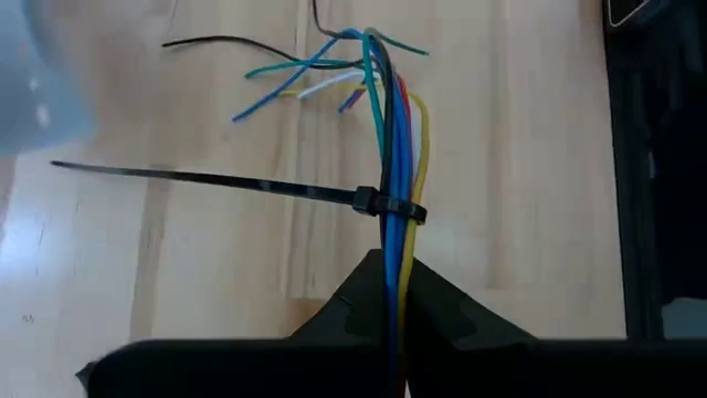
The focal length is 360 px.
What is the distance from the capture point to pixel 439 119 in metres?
0.253

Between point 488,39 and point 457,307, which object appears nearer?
point 457,307

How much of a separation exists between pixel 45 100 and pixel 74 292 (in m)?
0.137

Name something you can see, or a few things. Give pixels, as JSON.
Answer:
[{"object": "cables", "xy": [393, 245]}, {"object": "ziptie", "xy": [222, 182]}]

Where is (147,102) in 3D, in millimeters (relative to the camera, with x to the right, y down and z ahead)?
(-147, -71, 249)

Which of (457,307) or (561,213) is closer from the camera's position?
(457,307)

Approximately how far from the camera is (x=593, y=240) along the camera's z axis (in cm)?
24.1

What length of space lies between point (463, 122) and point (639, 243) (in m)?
0.145

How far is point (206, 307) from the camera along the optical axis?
0.781 ft

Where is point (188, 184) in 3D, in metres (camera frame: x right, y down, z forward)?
(-0.117, -0.013, 0.247)

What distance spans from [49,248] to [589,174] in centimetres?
37.6

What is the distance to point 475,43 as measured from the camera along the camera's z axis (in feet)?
0.846

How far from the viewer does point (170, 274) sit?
240 mm

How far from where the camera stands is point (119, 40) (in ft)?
0.833

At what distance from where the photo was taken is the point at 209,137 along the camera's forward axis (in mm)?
248

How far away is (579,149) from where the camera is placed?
0.248m

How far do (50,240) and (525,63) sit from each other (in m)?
0.356
